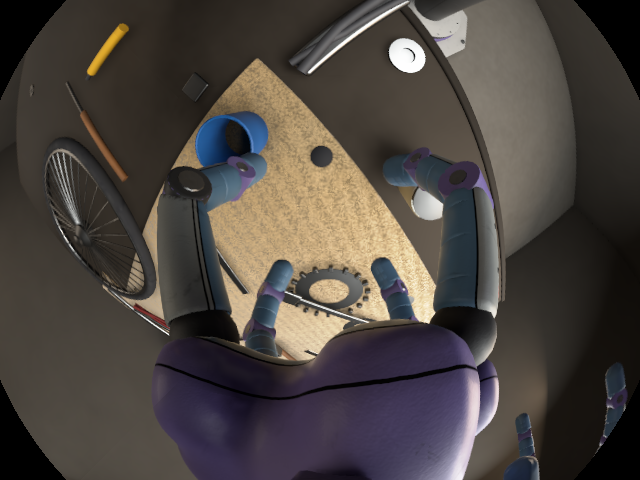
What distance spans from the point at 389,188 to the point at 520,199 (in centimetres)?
160.3

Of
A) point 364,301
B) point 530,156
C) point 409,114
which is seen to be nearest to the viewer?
point 409,114

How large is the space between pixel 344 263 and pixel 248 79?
391 mm

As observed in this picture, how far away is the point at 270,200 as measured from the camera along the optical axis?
0.359 metres

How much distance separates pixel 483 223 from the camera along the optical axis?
0.055 meters

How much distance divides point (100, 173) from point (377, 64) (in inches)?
24.02

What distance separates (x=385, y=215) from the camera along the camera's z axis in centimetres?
37.1

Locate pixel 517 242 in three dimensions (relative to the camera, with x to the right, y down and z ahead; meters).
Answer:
(1.809, 0.023, 1.326)

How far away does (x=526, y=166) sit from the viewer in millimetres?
905

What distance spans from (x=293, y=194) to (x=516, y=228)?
6.329 ft

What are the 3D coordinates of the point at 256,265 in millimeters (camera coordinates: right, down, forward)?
(-145, 58, 463)

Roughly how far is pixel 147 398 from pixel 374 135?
5.970 feet

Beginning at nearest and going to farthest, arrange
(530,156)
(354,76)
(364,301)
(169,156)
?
(354,76) < (169,156) < (364,301) < (530,156)

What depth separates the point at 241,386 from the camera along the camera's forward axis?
1.49 inches

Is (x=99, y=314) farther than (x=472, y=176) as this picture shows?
Yes

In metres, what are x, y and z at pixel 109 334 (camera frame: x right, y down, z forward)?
(-1.425, 0.640, 0.803)

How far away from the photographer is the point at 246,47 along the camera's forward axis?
0.202 meters

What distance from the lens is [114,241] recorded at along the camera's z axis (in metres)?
0.448

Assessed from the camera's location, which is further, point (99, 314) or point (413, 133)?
point (99, 314)

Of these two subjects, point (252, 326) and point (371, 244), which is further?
point (371, 244)

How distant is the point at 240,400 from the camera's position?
0.115ft

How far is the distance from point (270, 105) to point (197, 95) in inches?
4.98

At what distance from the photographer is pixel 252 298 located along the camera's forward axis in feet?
1.795
